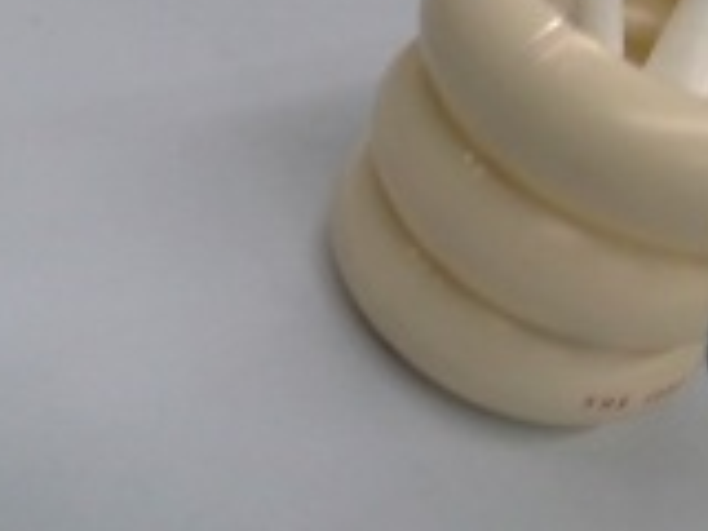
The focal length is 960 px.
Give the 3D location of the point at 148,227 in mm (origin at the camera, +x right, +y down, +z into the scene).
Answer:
(-56, -10, 256)

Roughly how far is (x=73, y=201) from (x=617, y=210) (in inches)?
5.43

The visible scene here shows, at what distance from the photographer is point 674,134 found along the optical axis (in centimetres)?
19.1

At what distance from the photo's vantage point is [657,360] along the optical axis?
0.797 feet

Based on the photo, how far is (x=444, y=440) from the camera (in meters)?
0.246

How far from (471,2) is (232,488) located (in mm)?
117

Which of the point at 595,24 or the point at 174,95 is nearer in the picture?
the point at 595,24

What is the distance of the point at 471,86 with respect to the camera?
20.4 cm

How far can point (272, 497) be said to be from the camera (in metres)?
0.217

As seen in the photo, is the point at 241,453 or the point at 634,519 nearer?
the point at 241,453

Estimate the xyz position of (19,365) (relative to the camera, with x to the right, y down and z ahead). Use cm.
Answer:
(-7.7, 2.3, 21.5)

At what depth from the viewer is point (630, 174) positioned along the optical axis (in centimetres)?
19.5

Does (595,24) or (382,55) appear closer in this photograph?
(595,24)

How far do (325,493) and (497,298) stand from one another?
0.192 ft

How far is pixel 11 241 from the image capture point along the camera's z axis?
0.777ft

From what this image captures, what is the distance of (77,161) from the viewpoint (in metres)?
0.263

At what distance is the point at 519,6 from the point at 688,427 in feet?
0.438
